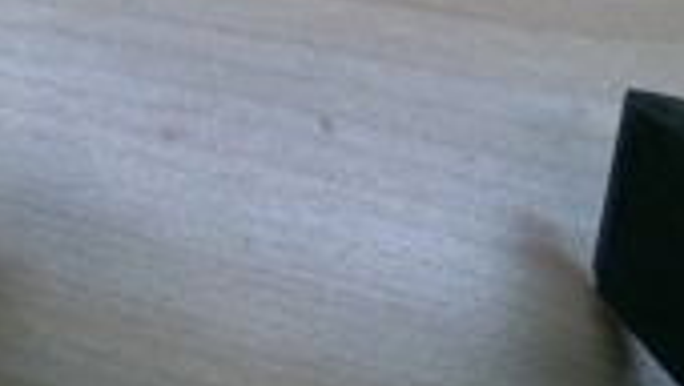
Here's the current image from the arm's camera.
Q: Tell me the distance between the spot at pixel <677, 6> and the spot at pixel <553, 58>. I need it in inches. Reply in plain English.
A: Taking depth into account, the spot at pixel <677, 6> and the spot at pixel <553, 58> are 0.8 inches apart.
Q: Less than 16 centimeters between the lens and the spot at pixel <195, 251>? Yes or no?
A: Yes
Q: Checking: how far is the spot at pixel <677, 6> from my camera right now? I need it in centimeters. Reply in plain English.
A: The spot at pixel <677, 6> lies at roughly 13.0 centimeters from the camera.
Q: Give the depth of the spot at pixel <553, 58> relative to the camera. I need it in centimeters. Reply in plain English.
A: The distance from the camera to the spot at pixel <553, 58> is 12.4 centimeters.
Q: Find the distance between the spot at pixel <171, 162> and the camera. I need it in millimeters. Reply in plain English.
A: The estimated depth of the spot at pixel <171, 162> from the camera is 111 millimeters.
